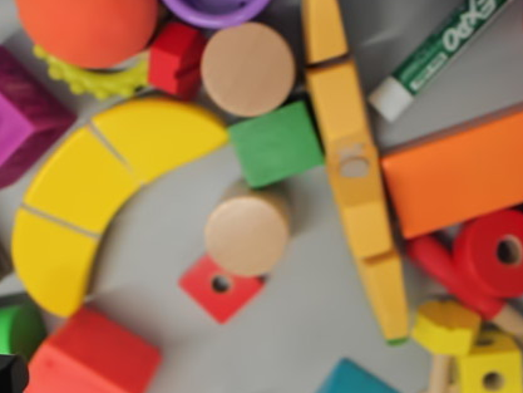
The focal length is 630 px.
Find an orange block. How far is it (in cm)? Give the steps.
Position in the image: (492, 163)
Edges: (465, 125), (493, 210)
Span in pixels = √((493 − 465)² + (210 − 125)²) = 89 px
True span ≈ 4.6 cm
Depth = focal length × true span ÷ span in pixels = 630 × 4.6 ÷ 89 = 32.6 cm
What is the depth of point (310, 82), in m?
0.298
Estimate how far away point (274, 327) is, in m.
0.368
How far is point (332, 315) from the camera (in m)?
0.365
